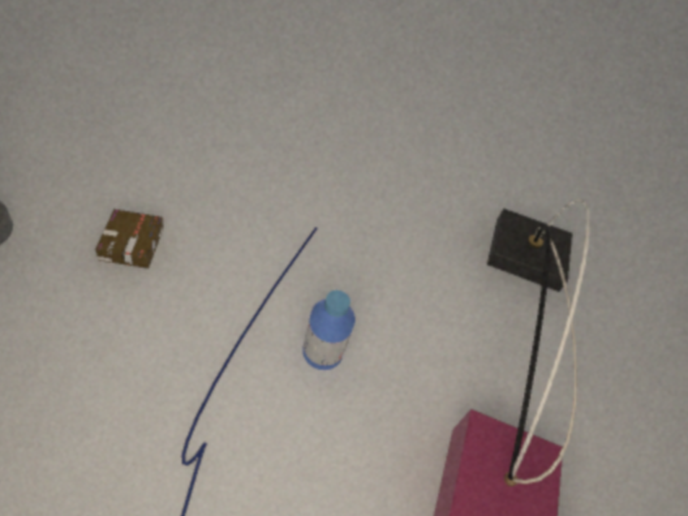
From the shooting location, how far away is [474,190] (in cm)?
103.0

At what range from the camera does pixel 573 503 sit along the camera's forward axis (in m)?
0.732

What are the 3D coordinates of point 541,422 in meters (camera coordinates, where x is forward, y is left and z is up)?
(0.787, -0.261, -0.216)

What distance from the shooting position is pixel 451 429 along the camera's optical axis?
76.0cm

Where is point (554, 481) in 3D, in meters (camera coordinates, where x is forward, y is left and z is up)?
(0.665, -0.233, -0.246)

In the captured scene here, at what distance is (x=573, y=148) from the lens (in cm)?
115.0

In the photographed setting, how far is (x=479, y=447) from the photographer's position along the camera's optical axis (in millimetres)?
673

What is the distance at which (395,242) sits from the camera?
927 millimetres

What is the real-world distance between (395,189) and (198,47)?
52.7cm

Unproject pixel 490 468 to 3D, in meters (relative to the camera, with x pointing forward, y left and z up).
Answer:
(0.661, -0.162, -0.232)

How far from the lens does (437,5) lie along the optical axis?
1408mm

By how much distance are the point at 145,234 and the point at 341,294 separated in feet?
1.060

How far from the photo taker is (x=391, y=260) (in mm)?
905

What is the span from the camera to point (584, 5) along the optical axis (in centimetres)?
153.1
